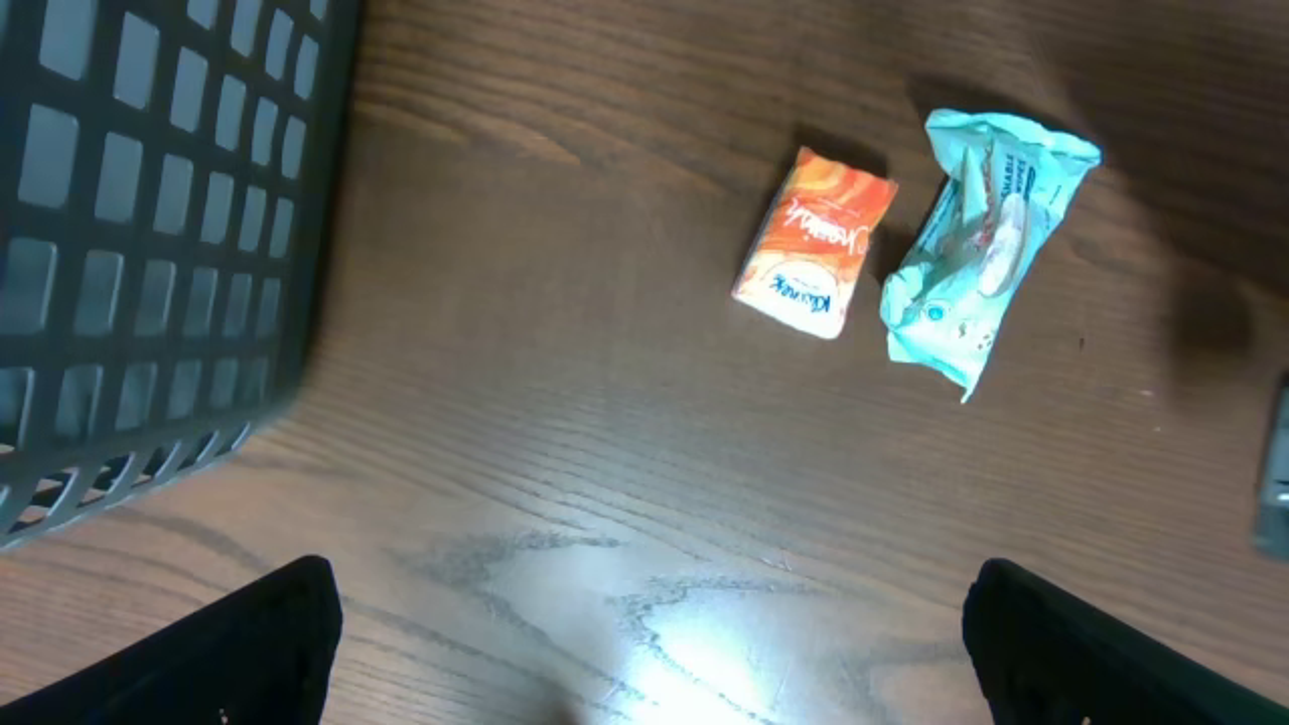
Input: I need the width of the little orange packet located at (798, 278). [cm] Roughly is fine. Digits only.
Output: 5
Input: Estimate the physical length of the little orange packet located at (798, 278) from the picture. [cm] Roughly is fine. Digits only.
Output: 7
